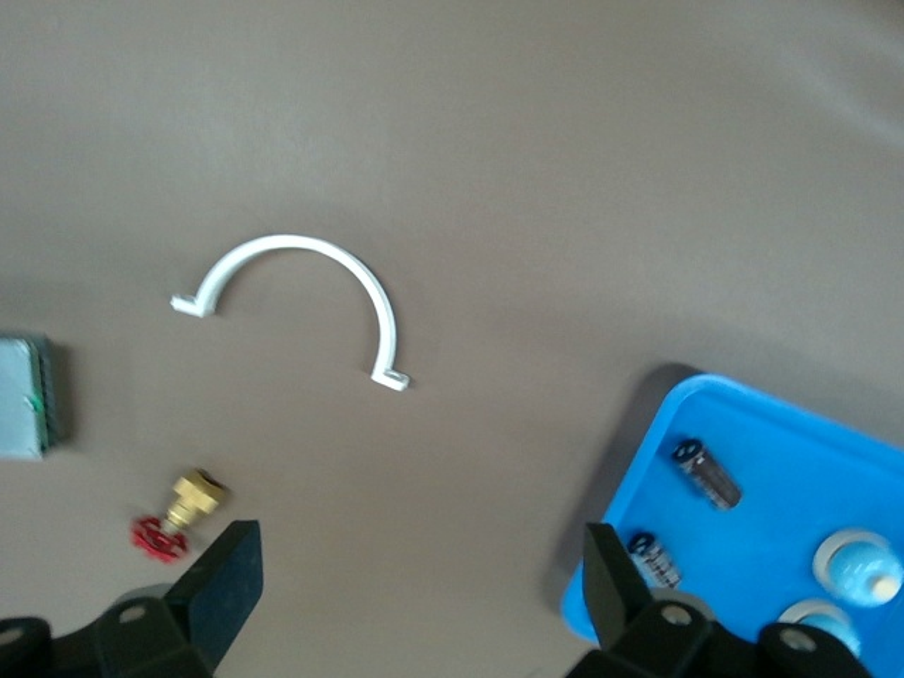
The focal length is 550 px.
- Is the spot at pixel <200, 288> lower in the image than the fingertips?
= no
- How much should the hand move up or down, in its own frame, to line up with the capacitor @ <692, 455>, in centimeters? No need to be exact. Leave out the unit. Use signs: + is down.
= 6
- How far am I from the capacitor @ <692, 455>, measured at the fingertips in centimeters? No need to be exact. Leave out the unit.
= 36
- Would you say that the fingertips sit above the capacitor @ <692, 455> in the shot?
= no
